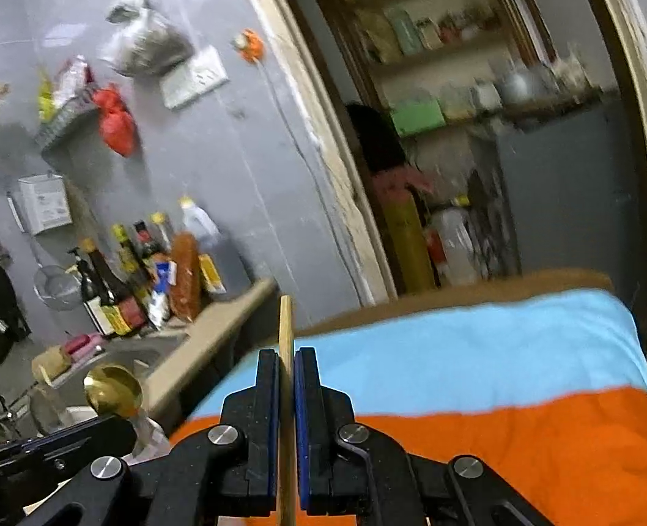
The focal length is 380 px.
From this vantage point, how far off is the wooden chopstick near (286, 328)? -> ~13.3 centimeters.
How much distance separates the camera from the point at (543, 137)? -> ~88.2 centimeters.
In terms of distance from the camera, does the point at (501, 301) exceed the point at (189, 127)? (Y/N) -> N.
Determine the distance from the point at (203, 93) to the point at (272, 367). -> ~79.7 centimeters.
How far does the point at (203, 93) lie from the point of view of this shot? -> ~74.5 centimeters.
